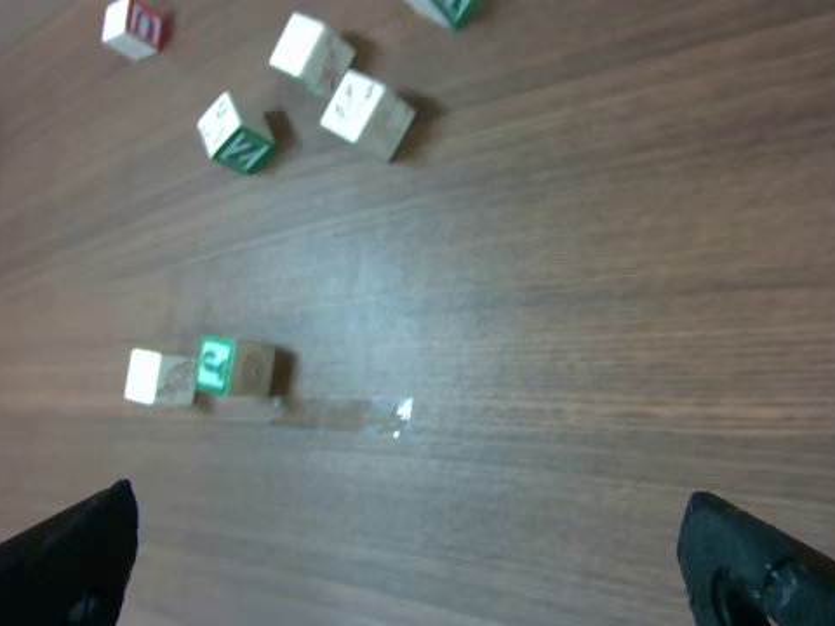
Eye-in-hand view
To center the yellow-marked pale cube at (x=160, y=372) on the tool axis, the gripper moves 14.8 cm left and 10.0 cm down.
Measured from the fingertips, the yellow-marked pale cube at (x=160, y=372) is 28.0 cm away.
